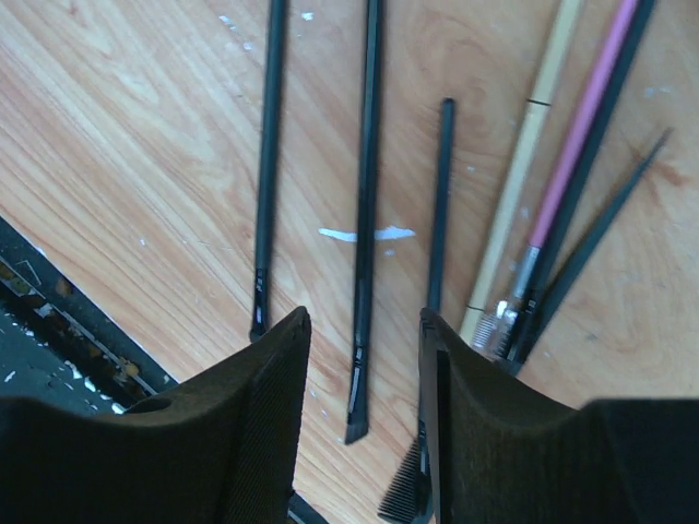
Query: left/right distance from the fingertips to the glossy black brush located at [358, 412]
I need it in inches.
Result: Left: 0.2 inches.
Query: What is the projected distance from the fingertips to the thin black brush located at [522, 330] along the approach direction, in inches?
Result: 0.5 inches.
Query: I need to line up with the thin black brush located at [522, 330]. How far sideways, in inches?
Result: Right: 2.3 inches.
